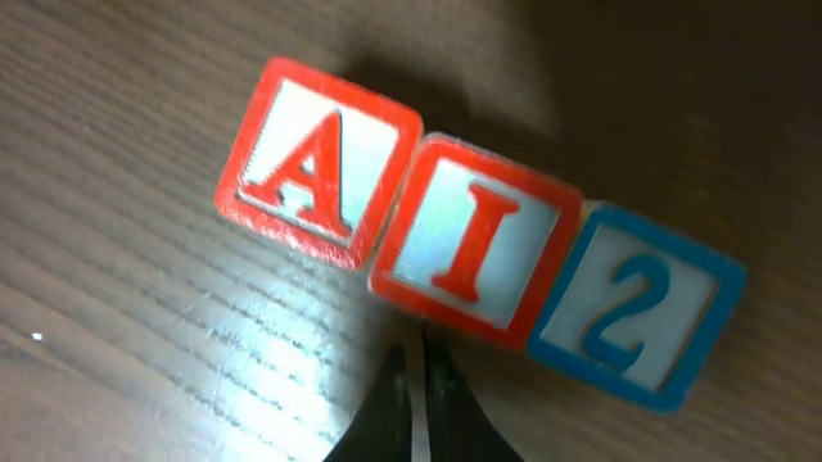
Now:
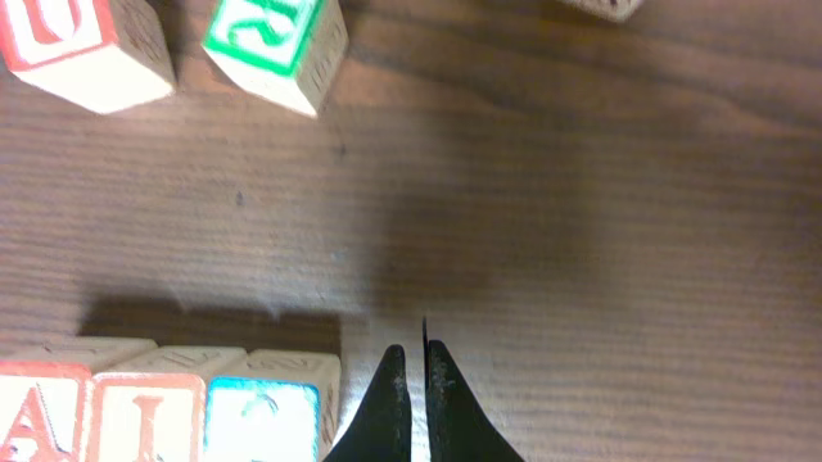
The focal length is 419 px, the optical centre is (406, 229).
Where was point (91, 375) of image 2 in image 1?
[424, 131]
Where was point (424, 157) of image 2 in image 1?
out of view
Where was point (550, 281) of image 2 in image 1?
out of view
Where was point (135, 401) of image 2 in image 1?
[475, 193]
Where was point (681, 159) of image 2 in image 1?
out of view
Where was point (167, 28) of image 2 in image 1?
out of view
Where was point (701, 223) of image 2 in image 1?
out of view
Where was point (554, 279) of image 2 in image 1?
out of view
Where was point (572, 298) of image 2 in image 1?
out of view
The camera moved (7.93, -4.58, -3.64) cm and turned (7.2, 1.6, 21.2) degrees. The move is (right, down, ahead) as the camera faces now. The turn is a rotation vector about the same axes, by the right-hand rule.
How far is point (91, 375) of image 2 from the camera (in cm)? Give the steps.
Match in image 1: (424, 131)
Lens distortion: small
With the camera's turn undone = (424, 131) rotated by (-7.2, -1.6, -21.2) degrees = (386, 186)
Shift in x = 386 − 91 = 295 px
Pixels from centre = 386 − 406 = -20 px
Depth = (focal length × move right − pixels from centre × move ahead) / shift = (419 × 7.93 − (-20) × (-3.64)) / 295 = (3322.67 − 72.8) / 295 = 3249.87 / 295 = 11.0 cm
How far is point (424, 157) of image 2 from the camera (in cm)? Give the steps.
Match in image 1: out of view, so can't triangulate
Depth by eye ≈ 14.0 cm
